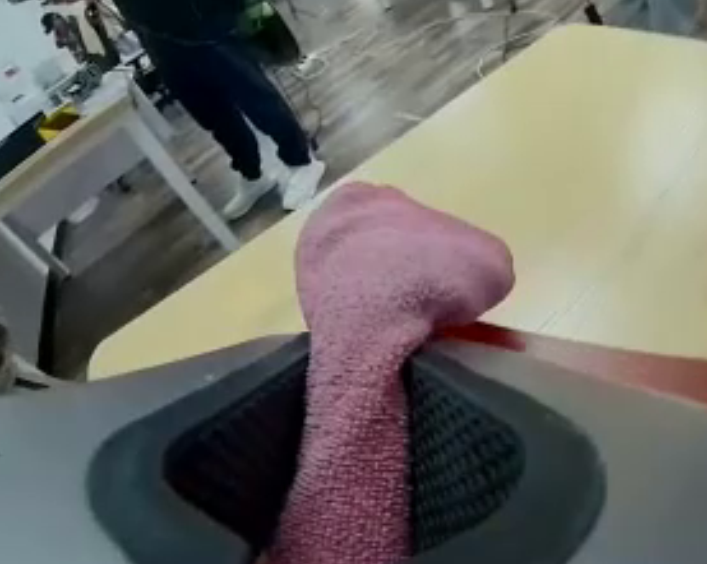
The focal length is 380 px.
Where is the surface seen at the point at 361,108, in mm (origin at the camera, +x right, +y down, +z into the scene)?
(39, -890, 1862)

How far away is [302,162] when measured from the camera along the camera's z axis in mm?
1528

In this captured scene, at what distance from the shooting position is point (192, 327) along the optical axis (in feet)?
0.97

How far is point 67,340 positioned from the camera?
65.21 inches

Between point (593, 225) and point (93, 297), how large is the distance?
214.5cm

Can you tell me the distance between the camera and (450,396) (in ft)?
0.27

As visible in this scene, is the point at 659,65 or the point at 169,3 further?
the point at 169,3

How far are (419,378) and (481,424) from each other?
20 millimetres

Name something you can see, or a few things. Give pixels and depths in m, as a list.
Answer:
- cloth [368, 312]: 0.099 m

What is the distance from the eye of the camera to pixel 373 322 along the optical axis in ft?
0.32

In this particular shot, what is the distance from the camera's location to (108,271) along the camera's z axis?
6.192 feet

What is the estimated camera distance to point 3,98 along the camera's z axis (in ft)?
7.26

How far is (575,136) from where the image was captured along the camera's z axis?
0.821ft

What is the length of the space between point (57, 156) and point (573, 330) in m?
1.22

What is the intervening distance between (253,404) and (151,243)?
6.805 ft

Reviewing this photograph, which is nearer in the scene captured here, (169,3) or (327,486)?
(327,486)

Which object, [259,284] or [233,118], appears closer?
[259,284]

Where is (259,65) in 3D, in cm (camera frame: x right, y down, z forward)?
(-35.1, -75.3, 120.1)
